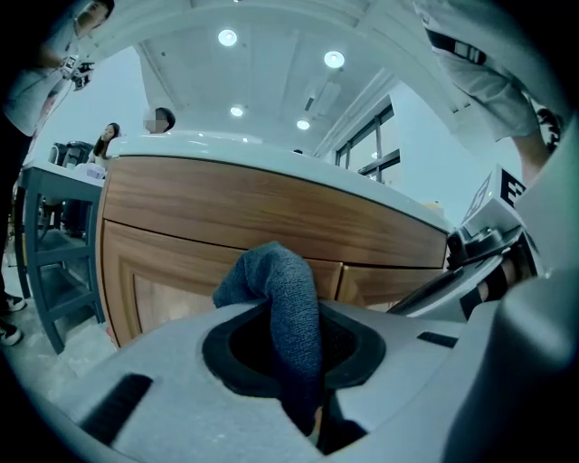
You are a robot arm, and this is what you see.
Input: From this vantage point, how far off is pixel (172, 152) (centimetres)?
Output: 9.5
Input: Determine the distance from pixel (219, 177) to pixel (377, 188). Give it in centimetres.
Output: 16.5
Input: Given pixel (377, 188) and pixel (259, 274), return the one farther from the camera.
Output: pixel (377, 188)
Input: Let me know the depth of pixel (219, 177). Give it in centimetres.
Output: 10.6
Input: From the camera's point of view, is pixel (305, 156) or pixel (326, 118) farther away?
Output: pixel (326, 118)
Input: Find the distance between pixel (200, 244) and the camera. Give it in centimetres.
Output: 10.5
